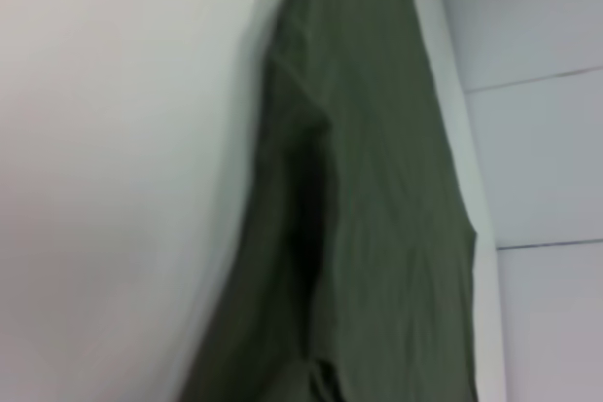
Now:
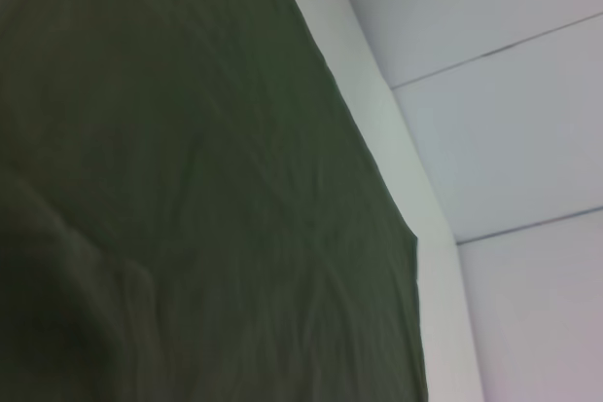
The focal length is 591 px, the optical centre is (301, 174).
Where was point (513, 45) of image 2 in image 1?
[586, 70]
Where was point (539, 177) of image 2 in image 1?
[587, 197]
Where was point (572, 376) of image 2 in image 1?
[591, 382]
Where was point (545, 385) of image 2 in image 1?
[564, 387]
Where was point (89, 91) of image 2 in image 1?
[324, 72]
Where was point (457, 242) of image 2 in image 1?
[498, 248]
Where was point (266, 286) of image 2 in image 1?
[394, 242]
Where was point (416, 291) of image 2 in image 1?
[472, 279]
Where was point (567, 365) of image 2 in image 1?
[588, 372]
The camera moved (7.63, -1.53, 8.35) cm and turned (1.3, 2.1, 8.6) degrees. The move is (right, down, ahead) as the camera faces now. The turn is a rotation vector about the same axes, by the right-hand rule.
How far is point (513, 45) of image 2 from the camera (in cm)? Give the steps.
In image 1: (586, 70)
Lens distortion: small
Without the rotation = (586, 70) rotated by (-1.3, -2.1, -8.6) degrees = (541, 46)
Shift in x = 541 − 513 = 28 px
Pixels from centre = 541 − 301 = 240 px
Depth = (focal length × move right − pixels from centre × move ahead) / shift = (591 × 7.63 − 240 × 8.35) / 28 = (4509.33 − 2004) / 28 = 2505.33 / 28 = 89.5 cm
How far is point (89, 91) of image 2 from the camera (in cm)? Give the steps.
In image 1: (324, 72)
Lens distortion: small
Without the rotation = (324, 72) rotated by (-1.3, -2.1, -8.6) degrees = (288, 85)
Shift in x = 288 − 89 = 199 px
Pixels from centre = 288 − 301 = -13 px
Depth = (focal length × move right − pixels from centre × move ahead) / shift = (591 × 7.63 − (-13) × 8.35) / 199 = (4509.33 − (-108.55)) / 199 = 4617.88 / 199 = 23.2 cm
